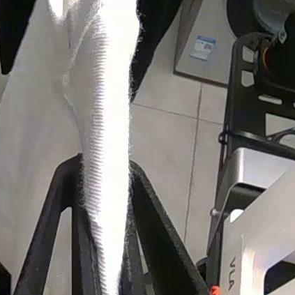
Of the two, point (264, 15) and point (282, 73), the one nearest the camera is point (282, 73).
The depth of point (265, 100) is 0.67 m.
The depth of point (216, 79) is 1.88 m.
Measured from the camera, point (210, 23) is 1.66 m away.
